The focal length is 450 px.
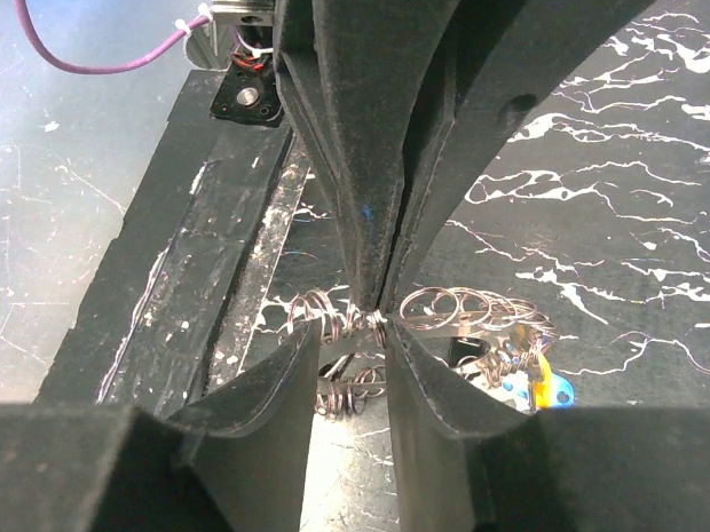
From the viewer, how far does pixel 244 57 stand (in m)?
0.43

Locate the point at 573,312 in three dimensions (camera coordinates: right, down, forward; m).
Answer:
(0.144, 0.031, 0.295)

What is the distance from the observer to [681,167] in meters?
0.32

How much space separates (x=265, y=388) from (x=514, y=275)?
25.8cm

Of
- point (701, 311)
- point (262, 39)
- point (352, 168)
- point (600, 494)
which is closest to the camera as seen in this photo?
point (600, 494)

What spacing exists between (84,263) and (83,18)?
0.32m

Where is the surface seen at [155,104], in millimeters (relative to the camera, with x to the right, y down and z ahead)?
(-194, -157, 436)

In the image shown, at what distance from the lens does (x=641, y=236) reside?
1.005ft

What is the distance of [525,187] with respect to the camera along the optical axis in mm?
335

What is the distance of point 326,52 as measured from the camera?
2.78 inches

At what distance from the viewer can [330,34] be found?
0.220 feet

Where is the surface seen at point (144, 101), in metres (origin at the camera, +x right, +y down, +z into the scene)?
(-0.207, -0.162, 0.440)

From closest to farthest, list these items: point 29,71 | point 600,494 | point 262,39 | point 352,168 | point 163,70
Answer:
1. point 600,494
2. point 352,168
3. point 262,39
4. point 163,70
5. point 29,71

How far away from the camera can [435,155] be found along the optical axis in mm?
95

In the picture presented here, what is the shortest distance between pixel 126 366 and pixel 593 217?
1.181 ft

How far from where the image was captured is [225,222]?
0.37 metres

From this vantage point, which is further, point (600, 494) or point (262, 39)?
point (262, 39)

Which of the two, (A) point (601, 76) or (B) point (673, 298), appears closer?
(B) point (673, 298)

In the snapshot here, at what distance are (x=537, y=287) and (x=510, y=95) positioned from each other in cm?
24.5

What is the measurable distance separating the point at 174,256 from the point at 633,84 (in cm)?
39.3

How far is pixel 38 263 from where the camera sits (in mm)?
385

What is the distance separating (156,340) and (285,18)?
0.30 metres

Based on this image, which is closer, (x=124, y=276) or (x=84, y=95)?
(x=124, y=276)
